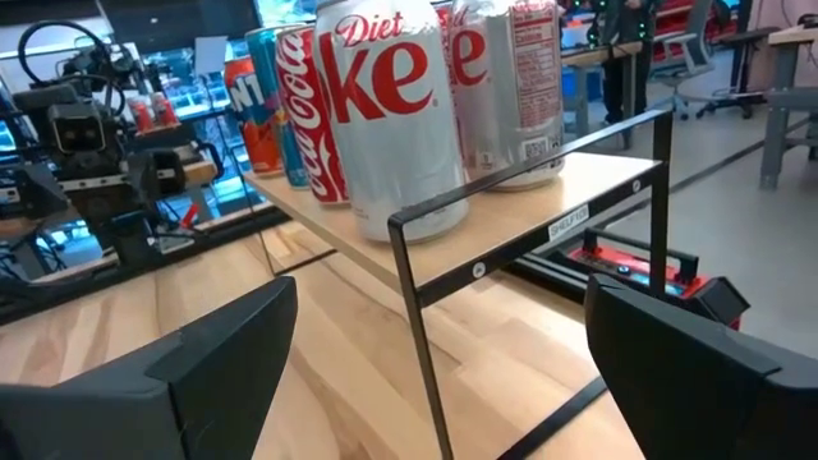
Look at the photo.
Which way should the end effector shift to line up with the silver Diet Coke can at 390,115, left or right?
left

Check the wrist cam and decide if the hand goes up or down to aim at the silver Diet Coke can at 390,115.
up

Suppose you drive the end effector forward by 10 inches. Would you still come up short of the silver Diet Coke can at 390,115? Yes or no?
no

